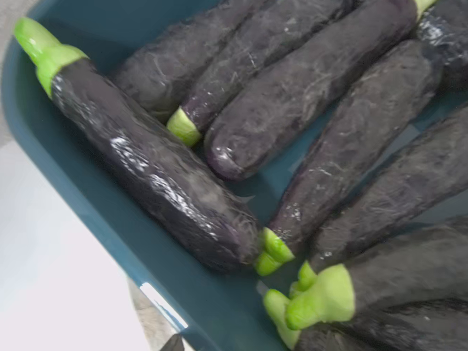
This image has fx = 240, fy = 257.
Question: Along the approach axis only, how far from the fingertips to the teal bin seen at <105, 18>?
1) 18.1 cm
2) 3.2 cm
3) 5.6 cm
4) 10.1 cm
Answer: 4

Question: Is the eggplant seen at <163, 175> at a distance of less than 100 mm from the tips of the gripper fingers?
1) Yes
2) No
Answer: 1

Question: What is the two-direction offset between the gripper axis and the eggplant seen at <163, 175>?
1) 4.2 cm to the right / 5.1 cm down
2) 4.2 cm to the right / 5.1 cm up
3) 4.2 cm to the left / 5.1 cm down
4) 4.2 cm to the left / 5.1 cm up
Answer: 4

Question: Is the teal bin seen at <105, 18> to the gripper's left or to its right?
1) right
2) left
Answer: 2

